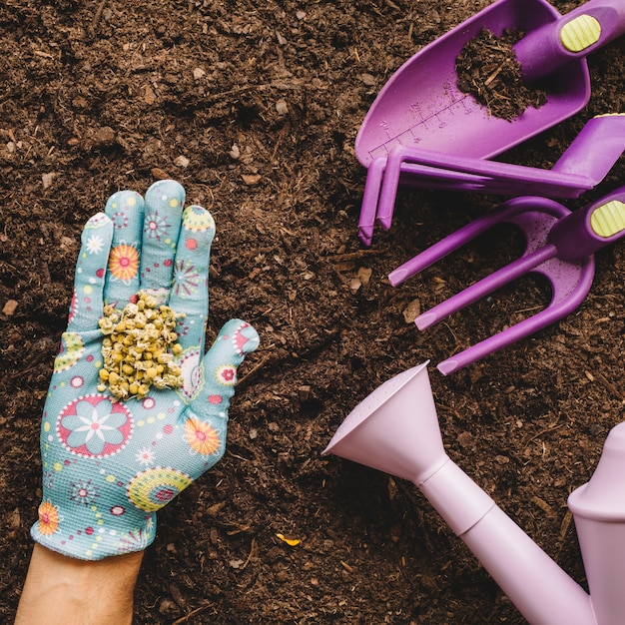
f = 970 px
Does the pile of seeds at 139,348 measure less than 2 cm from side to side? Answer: No.
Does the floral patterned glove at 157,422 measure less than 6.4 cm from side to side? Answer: No.
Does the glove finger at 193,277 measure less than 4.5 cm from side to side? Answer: Yes.
